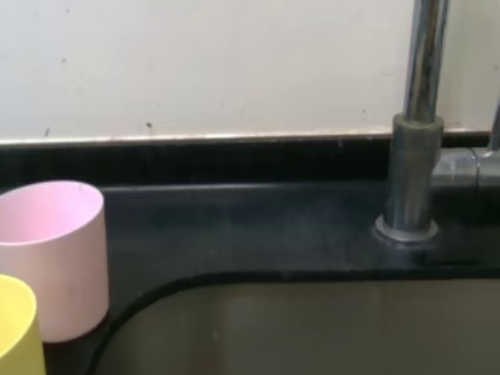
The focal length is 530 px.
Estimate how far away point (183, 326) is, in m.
0.37
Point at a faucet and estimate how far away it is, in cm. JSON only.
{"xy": [427, 165], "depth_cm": 38.6}
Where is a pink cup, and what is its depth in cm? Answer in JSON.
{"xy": [39, 226], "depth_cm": 34.3}
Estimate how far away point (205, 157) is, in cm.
48.9
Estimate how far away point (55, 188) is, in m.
0.34
